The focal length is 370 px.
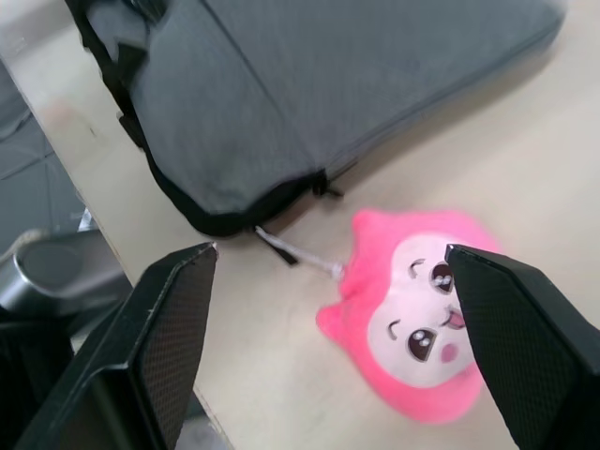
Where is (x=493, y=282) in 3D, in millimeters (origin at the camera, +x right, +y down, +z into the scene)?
(43, 13, 79)

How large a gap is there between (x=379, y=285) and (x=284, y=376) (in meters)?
0.069

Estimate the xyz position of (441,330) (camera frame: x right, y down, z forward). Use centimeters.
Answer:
(5.6, 4.2, 14.3)

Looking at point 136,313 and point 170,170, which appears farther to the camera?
point 170,170

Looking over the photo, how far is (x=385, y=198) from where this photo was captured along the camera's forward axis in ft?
0.676

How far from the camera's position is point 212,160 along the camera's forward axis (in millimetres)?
200

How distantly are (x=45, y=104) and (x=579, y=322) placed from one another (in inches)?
13.68

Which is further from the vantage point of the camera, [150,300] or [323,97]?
[323,97]

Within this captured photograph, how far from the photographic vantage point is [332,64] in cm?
20.5

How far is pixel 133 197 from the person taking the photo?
0.235m

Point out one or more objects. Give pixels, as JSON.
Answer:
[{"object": "thin cord", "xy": [313, 262]}]

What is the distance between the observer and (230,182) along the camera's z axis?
0.197m

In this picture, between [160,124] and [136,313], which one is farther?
[160,124]

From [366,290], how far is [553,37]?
7.61 inches

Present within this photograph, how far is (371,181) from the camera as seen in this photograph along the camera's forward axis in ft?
0.692

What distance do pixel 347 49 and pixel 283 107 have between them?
2.05 inches

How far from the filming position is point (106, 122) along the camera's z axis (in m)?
0.265

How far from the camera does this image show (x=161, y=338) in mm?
63
